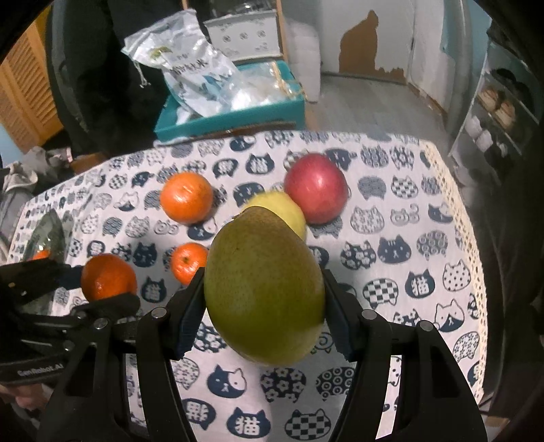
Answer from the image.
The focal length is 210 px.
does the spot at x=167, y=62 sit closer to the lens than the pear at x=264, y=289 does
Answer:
no
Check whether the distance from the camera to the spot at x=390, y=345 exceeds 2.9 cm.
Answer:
yes
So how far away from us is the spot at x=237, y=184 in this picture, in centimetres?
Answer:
About 27.7 cm from the camera.
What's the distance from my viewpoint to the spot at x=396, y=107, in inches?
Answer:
The camera is 37.2 in from the spot at x=396, y=107.
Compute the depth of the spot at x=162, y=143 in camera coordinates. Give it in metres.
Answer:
Looks like 0.440 m.
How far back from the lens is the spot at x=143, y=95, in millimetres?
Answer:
Approximately 478 mm.
